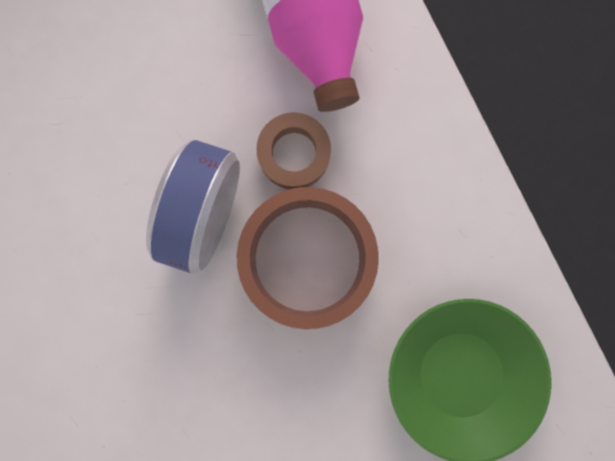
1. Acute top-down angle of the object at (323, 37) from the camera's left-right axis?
75°.
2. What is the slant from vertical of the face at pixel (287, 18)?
50°.
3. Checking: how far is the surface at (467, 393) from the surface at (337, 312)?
5 inches.
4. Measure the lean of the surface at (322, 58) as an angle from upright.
58°.
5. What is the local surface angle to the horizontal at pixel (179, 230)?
25°.
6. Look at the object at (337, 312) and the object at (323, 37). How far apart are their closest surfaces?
2 inches.
